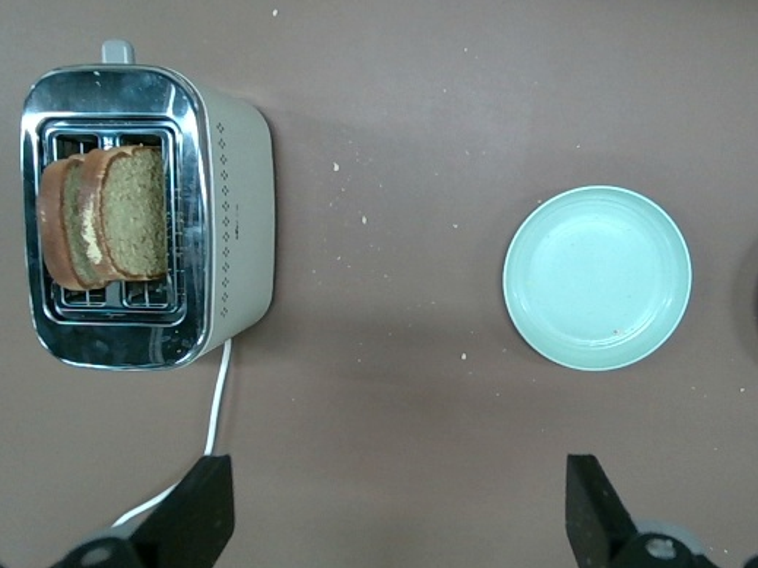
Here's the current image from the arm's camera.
Nudging the toaster sideways with fingers on its right side in the camera's view: away from the gripper or toward the gripper?
A) away from the gripper
B) toward the gripper
Answer:
A) away from the gripper
In the camera view, is neither 'the gripper is right of the toaster' nor 'the toaster is left of the gripper' false?
A) no
B) yes
Answer:
B) yes
